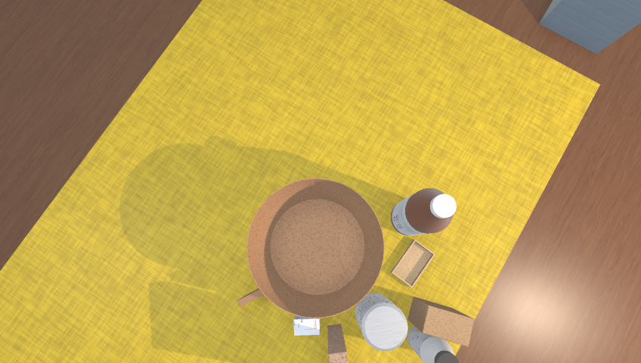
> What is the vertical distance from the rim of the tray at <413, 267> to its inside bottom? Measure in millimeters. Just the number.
10
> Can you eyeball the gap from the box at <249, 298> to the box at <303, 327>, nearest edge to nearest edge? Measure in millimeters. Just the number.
58
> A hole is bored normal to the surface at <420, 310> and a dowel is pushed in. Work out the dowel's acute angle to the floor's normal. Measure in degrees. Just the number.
90
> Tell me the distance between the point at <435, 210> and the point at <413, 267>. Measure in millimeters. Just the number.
222
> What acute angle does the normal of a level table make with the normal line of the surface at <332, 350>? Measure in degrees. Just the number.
89
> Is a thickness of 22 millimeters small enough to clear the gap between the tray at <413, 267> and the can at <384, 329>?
Yep.
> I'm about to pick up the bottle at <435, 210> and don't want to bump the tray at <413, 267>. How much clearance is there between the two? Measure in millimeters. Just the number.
7
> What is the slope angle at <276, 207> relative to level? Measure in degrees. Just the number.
83
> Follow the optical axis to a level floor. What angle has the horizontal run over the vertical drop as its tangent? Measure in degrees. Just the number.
10
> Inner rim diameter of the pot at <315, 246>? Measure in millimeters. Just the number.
195
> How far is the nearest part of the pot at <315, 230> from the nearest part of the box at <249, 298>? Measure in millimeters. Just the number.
11
